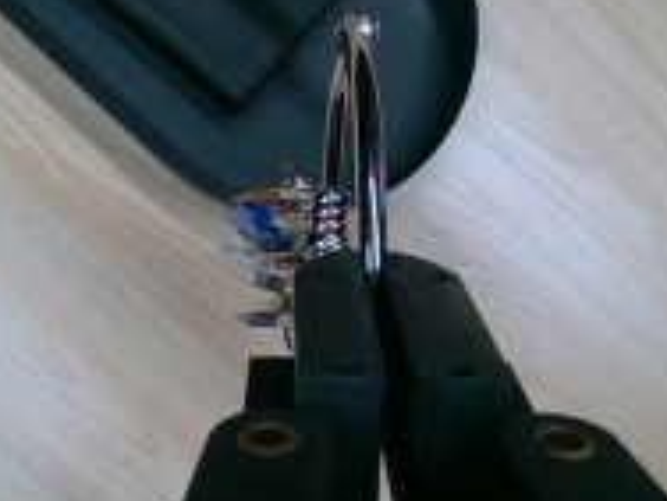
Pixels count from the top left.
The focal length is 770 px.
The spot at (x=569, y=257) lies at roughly 37.1 cm from the camera.
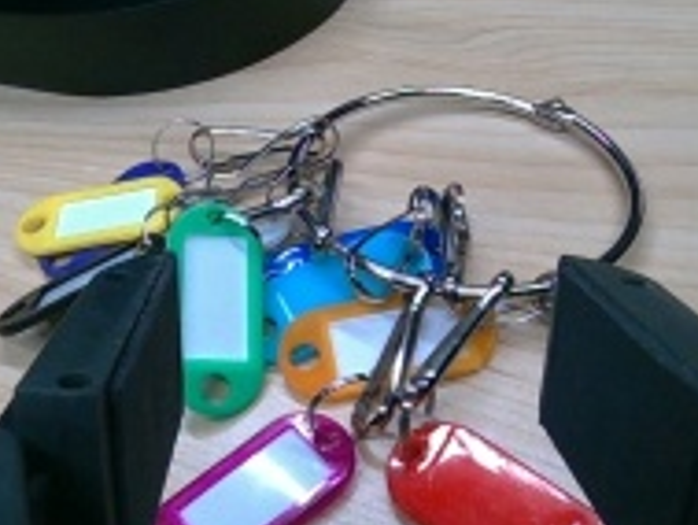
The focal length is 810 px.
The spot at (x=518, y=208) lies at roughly 20.8 cm from the camera.
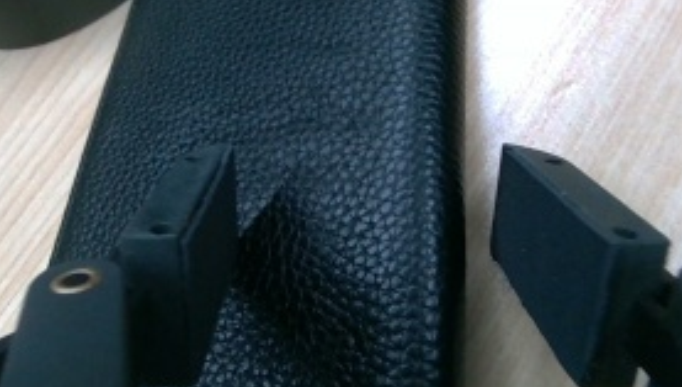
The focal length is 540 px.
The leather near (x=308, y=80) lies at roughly 10.8 cm from the camera.
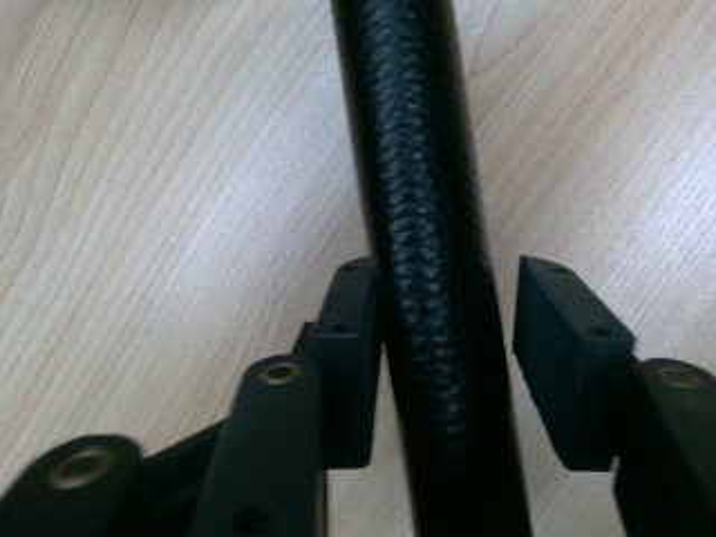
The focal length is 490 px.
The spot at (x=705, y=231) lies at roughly 14.9 cm from the camera.
